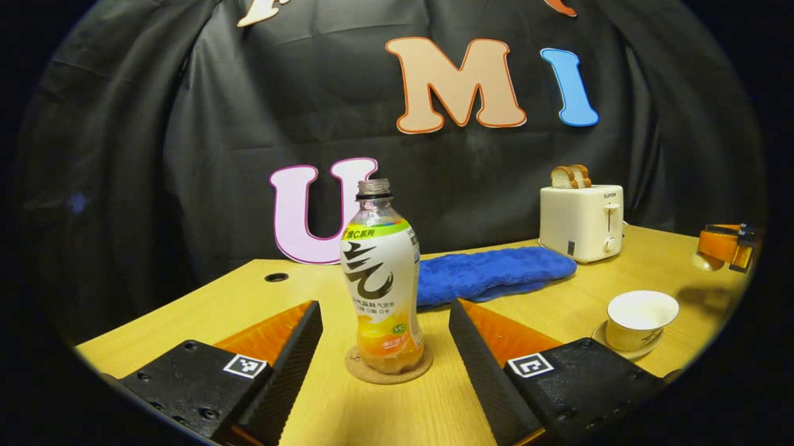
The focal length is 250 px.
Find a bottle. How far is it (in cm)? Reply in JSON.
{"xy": [378, 251], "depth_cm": 16.9}
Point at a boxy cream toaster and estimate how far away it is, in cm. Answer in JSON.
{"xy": [580, 211], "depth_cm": 40.6}
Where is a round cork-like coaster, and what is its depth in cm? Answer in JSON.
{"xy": [372, 376], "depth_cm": 19.1}
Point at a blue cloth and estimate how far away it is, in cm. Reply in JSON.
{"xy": [478, 277], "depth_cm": 36.4}
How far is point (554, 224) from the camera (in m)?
0.510
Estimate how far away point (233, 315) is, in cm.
31.8
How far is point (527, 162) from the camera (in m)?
0.631
